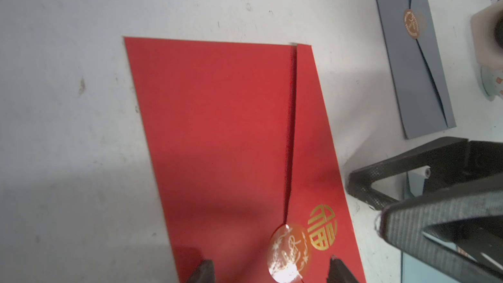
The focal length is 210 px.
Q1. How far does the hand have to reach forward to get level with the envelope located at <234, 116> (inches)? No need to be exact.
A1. about 2 inches

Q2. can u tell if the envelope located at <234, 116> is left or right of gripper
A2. left

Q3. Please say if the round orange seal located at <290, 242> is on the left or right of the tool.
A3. right

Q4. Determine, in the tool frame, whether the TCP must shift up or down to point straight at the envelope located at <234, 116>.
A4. up

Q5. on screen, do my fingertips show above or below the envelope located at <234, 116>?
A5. below

